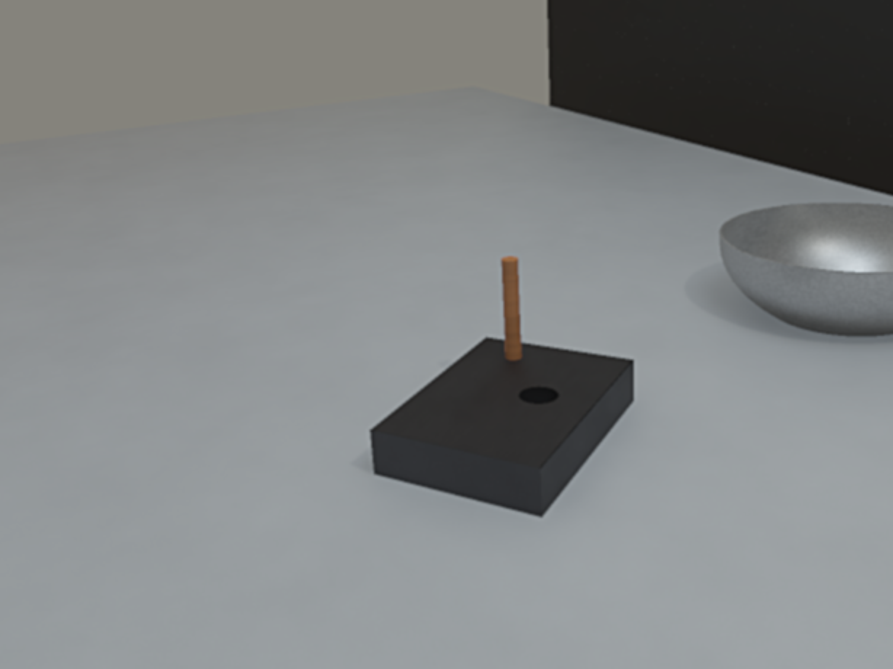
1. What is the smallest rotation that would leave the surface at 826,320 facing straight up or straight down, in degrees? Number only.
47
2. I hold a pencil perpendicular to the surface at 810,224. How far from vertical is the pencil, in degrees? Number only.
76
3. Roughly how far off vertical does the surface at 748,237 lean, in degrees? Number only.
17
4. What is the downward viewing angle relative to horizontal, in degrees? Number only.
22
